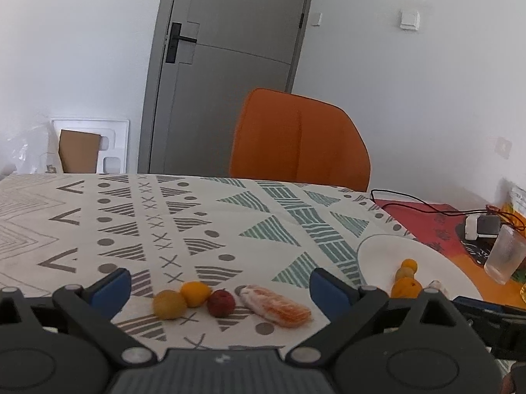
If this photo were rotated 90 degrees clockwise, would the yellow-brown fruit at [169, 304] end up nearer the top or bottom?
Options: bottom | top
=> top
For a person standing where the camera is and facing the same way, which hand, left or right, is farther from the white plate at [380, 254]?
Options: left | right
=> left
